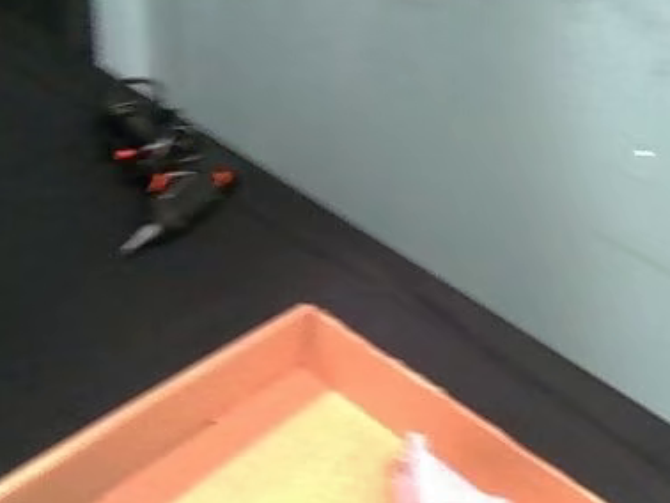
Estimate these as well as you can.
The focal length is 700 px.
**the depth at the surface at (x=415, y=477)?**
11 inches

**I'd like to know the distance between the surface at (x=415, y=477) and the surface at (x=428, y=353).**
5 inches

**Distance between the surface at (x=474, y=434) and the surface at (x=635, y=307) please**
17 inches

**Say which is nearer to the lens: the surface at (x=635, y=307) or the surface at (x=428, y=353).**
the surface at (x=428, y=353)

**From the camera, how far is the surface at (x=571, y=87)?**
26 inches

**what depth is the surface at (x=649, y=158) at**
25 inches

